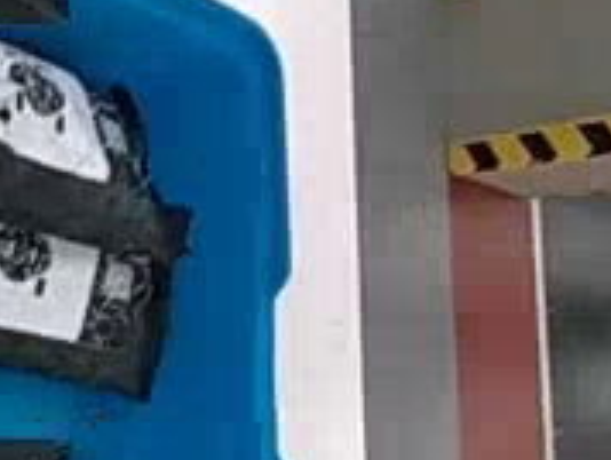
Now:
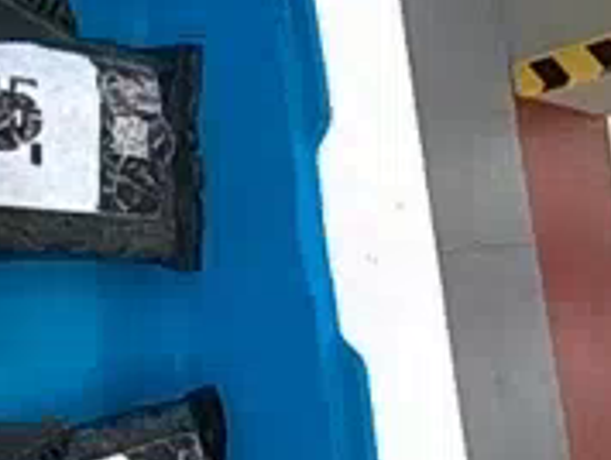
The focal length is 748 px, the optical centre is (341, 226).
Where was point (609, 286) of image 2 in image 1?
[518, 361]
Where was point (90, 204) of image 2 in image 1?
[74, 334]
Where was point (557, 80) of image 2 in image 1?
[489, 163]
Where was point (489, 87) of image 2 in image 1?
[424, 162]
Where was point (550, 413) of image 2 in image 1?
out of view
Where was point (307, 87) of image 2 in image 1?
[274, 247]
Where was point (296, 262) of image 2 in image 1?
[248, 393]
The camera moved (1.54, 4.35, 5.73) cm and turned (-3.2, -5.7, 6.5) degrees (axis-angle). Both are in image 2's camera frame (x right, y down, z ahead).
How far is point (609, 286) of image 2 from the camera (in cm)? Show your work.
Same point in image 1: (518, 361)
Lens distortion: small
With the camera's turn undone = (518, 361) rotated by (3.2, 5.7, -6.5) degrees = (609, 296)
Disparity in y = 296 - 286 = 10 px
Pixels from centre = 296 - 226 = 70 px
Depth = (focal length · move down - pixels from centre · move ahead) / disparity = (748 · 4.35 - 70 · 5.73) / 10 = (3253.8 - 401.1) / 10 = 2852.7 / 10 = 285.3 cm
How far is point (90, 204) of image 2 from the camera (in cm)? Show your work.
Same point in image 1: (74, 334)
Lens distortion: small
With the camera's turn undone = (74, 334) rotated by (3.2, 5.7, -6.5) degrees = (168, 313)
Disparity in y = 313 - 204 = 109 px
Pixels from centre = 313 - 226 = 87 px
Depth = (focal length · move down - pixels from centre · move ahead) / disparity = (748 · 4.35 - 87 · 5.73) / 109 = (3253.8 - 498.51) / 109 = 2755.29 / 109 = 25.3 cm
